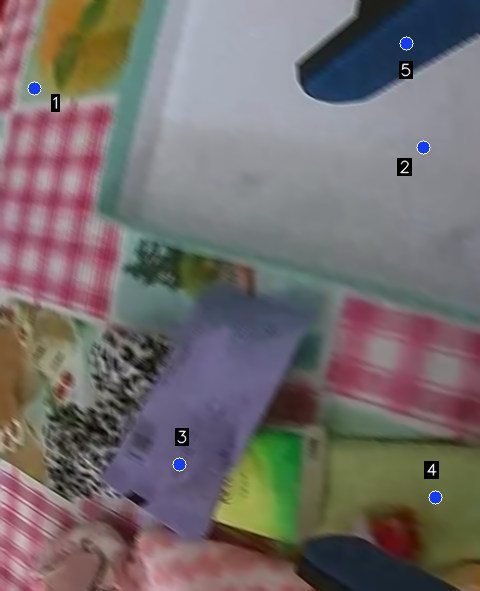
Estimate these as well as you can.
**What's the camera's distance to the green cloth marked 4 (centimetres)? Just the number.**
17.5

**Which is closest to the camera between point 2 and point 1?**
point 2

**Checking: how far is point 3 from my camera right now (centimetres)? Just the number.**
19.1

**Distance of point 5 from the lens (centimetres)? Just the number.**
8.3

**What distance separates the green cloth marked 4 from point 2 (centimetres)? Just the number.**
13.2

